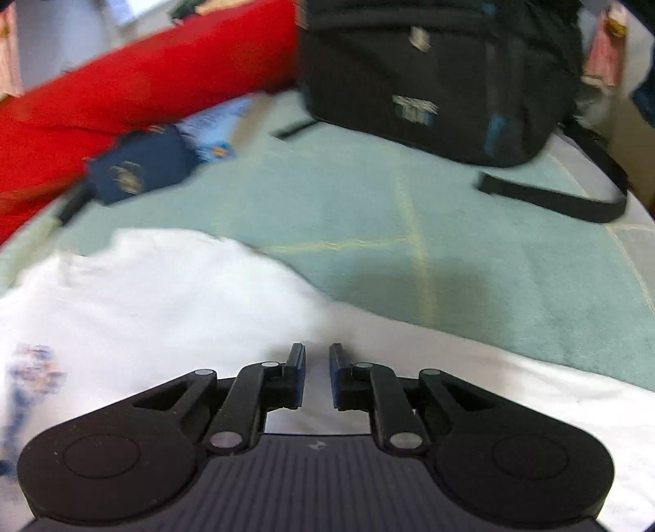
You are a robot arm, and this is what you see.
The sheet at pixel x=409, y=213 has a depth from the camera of 0.22 m.
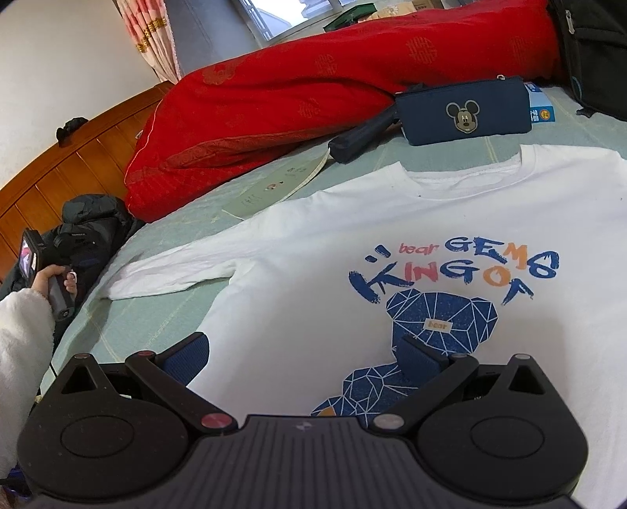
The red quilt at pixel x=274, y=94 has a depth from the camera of 0.60 m.
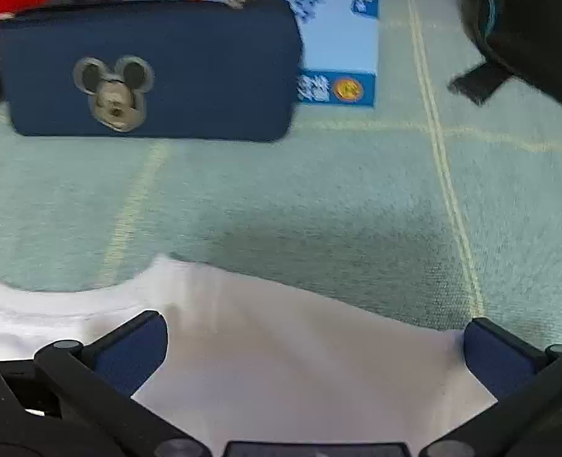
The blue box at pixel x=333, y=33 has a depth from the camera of 0.27 m.
